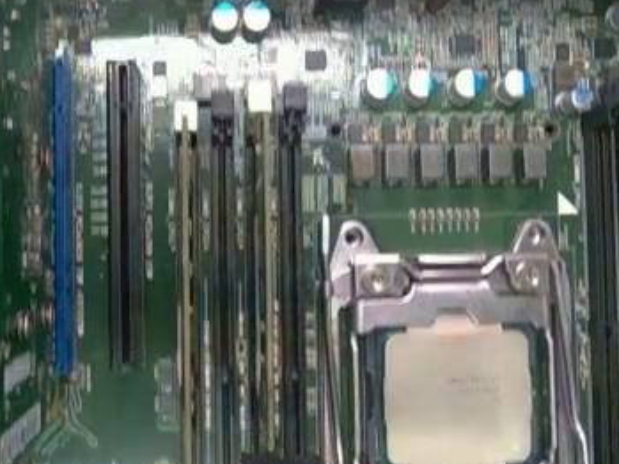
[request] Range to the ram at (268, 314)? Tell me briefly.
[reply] Roughly 20.9 cm.
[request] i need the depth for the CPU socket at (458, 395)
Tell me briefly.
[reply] Its depth is about 21.0 cm.
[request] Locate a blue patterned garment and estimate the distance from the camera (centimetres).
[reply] This image doesn't seem to have a blue patterned garment in it.
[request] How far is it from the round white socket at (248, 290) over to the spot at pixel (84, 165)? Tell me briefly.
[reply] I can't find the round white socket in this picture.
